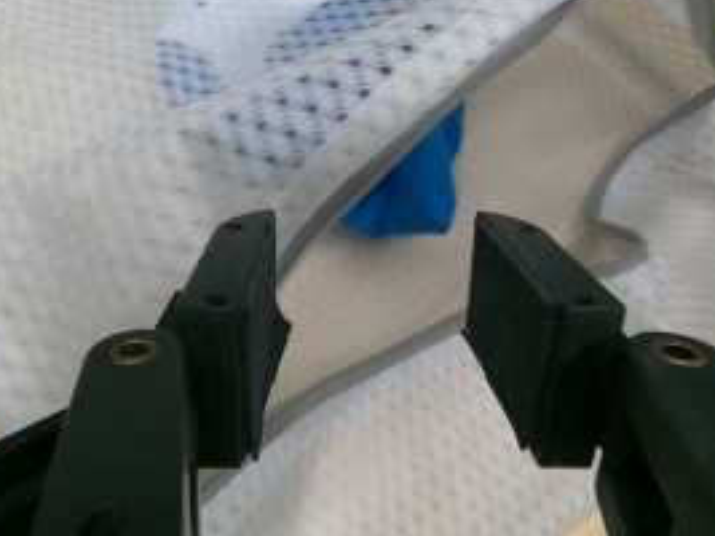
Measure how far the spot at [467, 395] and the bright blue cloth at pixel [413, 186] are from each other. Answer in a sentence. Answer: The 3D distance between the spot at [467, 395] and the bright blue cloth at pixel [413, 186] comes to 7.5 centimeters.
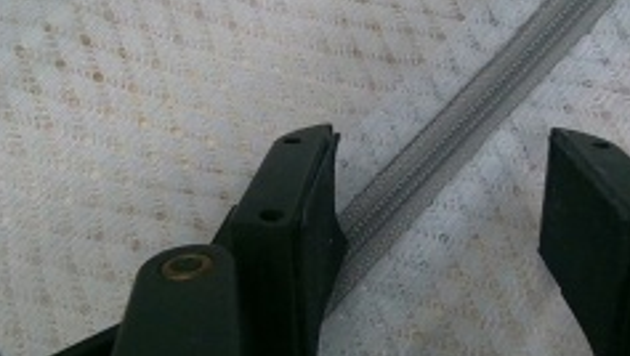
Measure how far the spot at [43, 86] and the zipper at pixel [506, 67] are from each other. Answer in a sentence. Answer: The 3D distance between the spot at [43, 86] and the zipper at pixel [506, 67] comes to 10.3 centimeters.
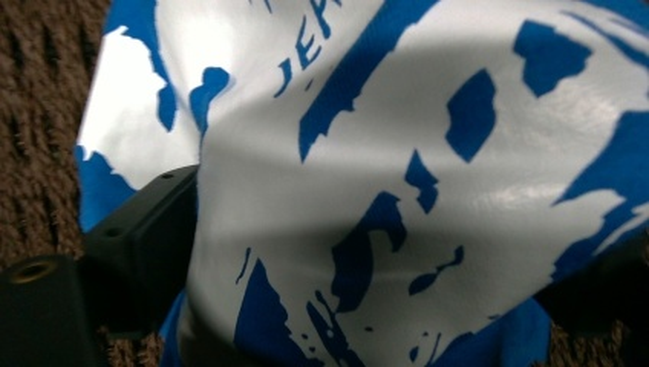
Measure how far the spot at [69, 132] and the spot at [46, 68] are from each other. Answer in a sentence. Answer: The 3D distance between the spot at [69, 132] and the spot at [46, 68] comes to 2.1 centimeters.
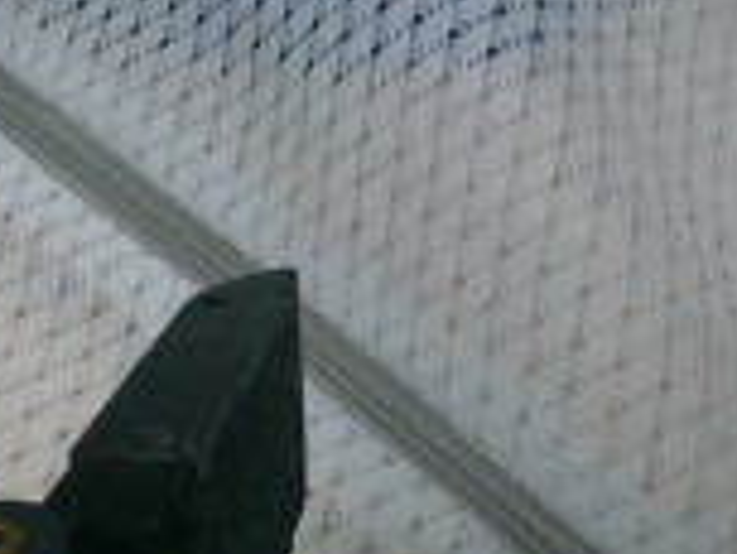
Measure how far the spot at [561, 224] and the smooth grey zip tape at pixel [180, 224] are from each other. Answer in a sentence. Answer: The 3D distance between the spot at [561, 224] and the smooth grey zip tape at pixel [180, 224] comes to 6.9 centimeters.
